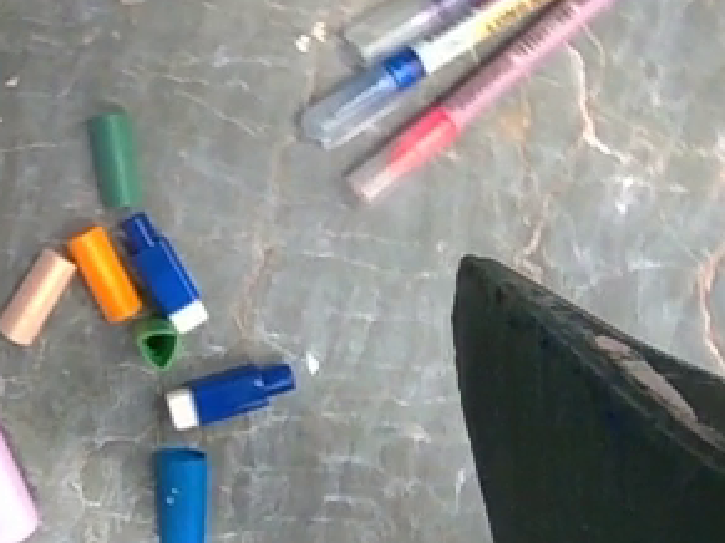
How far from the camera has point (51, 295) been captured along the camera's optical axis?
332 millimetres

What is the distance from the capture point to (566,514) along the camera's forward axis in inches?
4.63

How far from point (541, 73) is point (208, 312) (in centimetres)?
13.9

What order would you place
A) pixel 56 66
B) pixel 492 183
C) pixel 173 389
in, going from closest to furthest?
pixel 56 66
pixel 173 389
pixel 492 183

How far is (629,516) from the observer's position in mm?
103

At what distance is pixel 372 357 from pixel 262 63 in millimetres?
105

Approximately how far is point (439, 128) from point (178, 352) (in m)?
0.113

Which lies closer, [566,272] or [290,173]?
[290,173]

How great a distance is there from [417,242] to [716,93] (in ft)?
0.388

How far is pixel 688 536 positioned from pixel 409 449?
29.0 cm

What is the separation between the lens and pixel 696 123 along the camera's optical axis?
397 millimetres

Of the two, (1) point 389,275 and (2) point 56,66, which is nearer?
(2) point 56,66

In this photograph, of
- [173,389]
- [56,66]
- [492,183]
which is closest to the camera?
[56,66]

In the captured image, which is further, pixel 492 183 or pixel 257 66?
pixel 492 183

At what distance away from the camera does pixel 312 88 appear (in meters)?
0.357

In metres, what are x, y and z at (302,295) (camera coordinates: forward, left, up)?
(0.364, 0.021, -0.007)

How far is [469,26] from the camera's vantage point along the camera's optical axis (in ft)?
1.178

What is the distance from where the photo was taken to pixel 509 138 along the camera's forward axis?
14.89 inches

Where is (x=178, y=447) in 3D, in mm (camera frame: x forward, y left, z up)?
(358, 61, -58)

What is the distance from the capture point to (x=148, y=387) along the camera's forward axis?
35.3 centimetres

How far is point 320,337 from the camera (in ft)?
1.205

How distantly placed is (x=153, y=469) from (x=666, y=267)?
0.189m

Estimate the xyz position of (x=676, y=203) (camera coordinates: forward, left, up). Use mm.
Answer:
(398, -105, 25)
